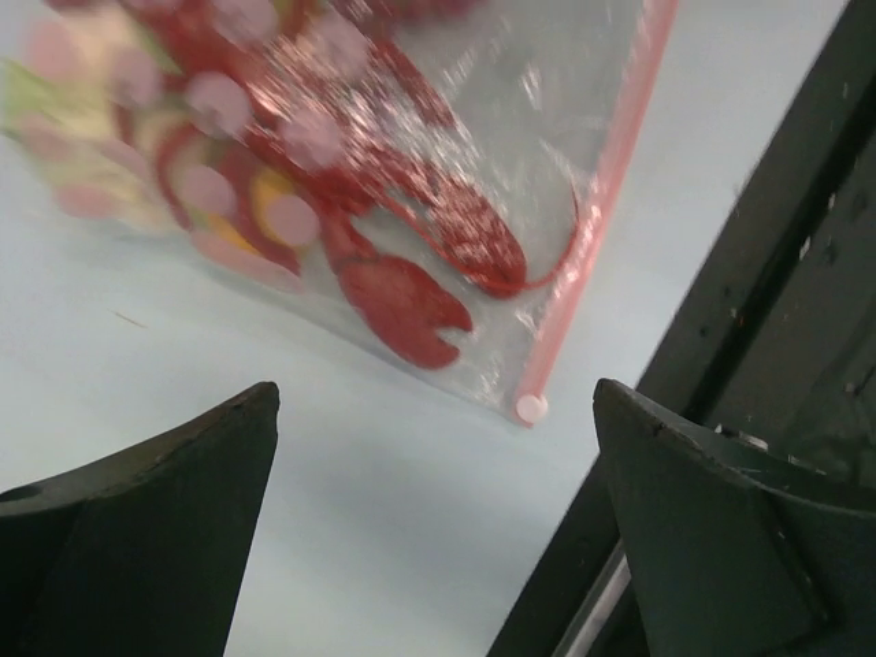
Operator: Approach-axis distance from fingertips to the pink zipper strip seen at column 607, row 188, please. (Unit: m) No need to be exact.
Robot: about 0.17 meters
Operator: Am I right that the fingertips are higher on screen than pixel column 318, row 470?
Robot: yes
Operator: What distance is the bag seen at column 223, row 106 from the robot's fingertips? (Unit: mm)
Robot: about 189 millimeters
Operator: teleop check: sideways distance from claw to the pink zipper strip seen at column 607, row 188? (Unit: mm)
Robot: 95 millimeters to the right
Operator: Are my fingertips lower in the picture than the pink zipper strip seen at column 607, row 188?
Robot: yes
